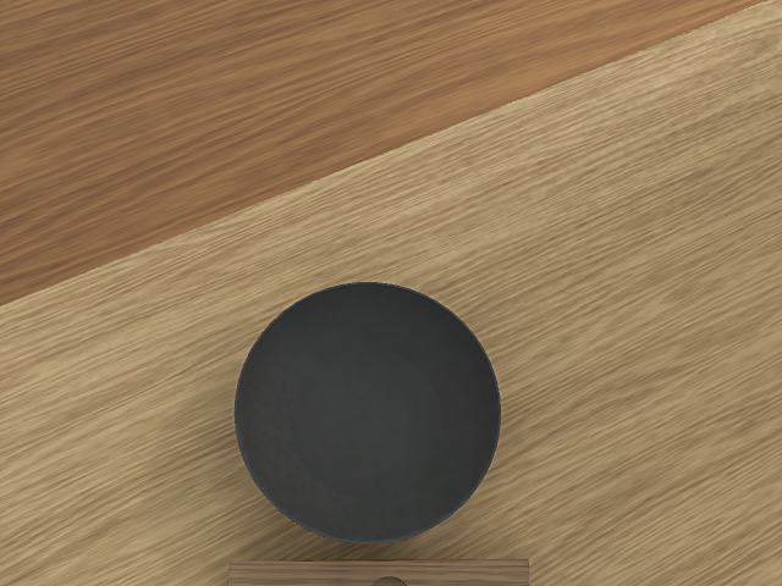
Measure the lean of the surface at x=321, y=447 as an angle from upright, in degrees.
90 degrees
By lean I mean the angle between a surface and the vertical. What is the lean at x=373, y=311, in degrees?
39 degrees
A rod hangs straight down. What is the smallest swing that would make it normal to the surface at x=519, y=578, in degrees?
0 degrees
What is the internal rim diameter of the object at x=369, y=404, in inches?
5.1 in
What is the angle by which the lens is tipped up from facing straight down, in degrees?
22 degrees
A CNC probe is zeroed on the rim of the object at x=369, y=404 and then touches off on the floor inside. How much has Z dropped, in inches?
1.4 in
